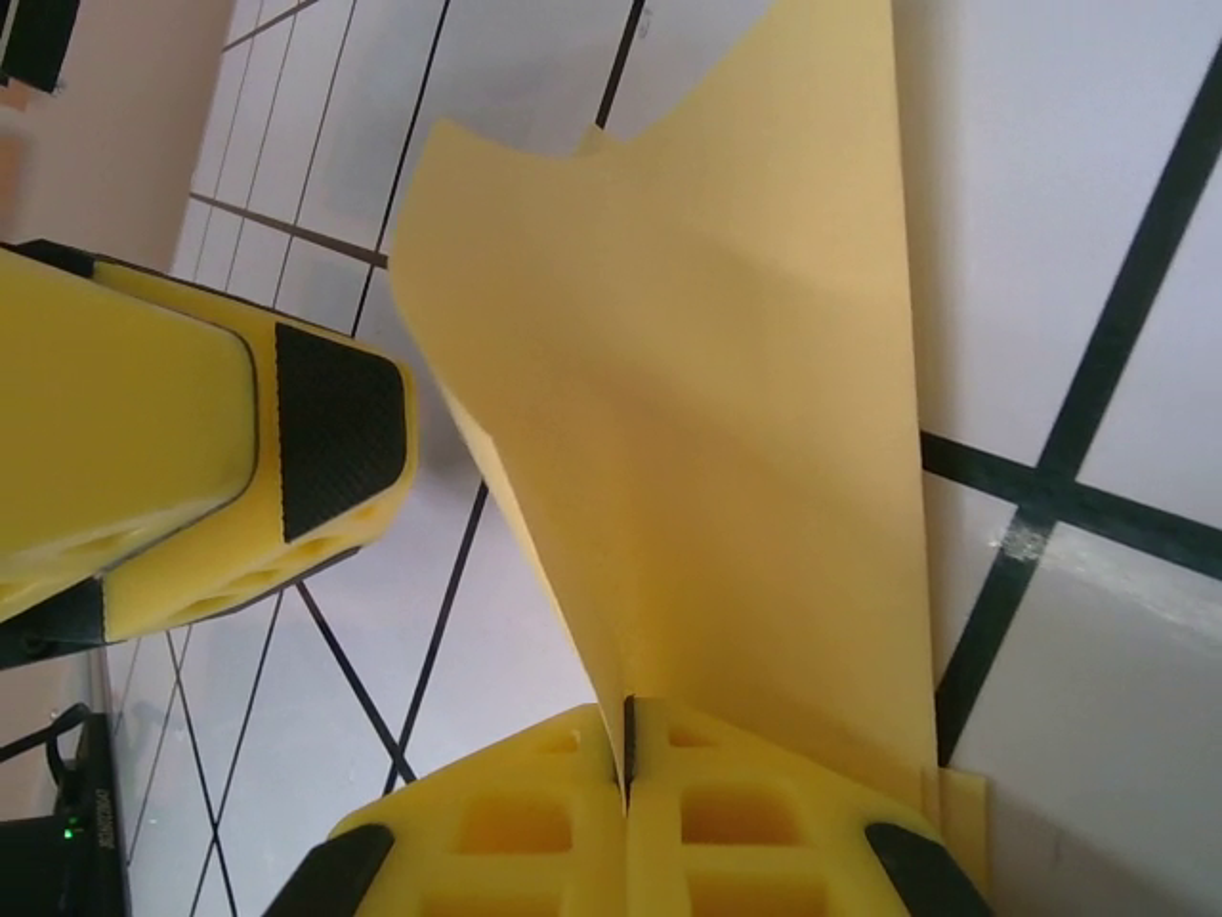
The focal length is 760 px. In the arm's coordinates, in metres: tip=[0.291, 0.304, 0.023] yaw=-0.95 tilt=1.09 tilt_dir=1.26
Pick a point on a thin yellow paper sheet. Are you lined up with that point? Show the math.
Thin yellow paper sheet: pixel (659, 323)
Where the gripper would land, going straight down: (700, 742)
Offset right in the picture ≈ 0.007 m, after correcting for the viewing angle (in raw pixels, the point is left of the landing spot)
Offset up in the picture ≈ 0.056 m
Picture right, in the arm's axes = (cos(yaw), sin(yaw)) = (cos(-0.95), sin(-0.95)) = (0.582, -0.813)
Picture up, in the arm's axes = (-sin(yaw), cos(yaw)) = (0.813, 0.582)
Move = offset right × picture right + offset up × picture up = 0.007 × (0.582, -0.813) + 0.056 × (0.813, 0.582) = (0.050, 0.027) m
Target = tip + move = (0.291, 0.304) + (0.050, 0.027) = (0.341, 0.331) m
Length of the move = √(0.050² + 0.027²) = 0.057 m
Lined up (within 0.02 m)? 0.057 ≥ 0.02, so no
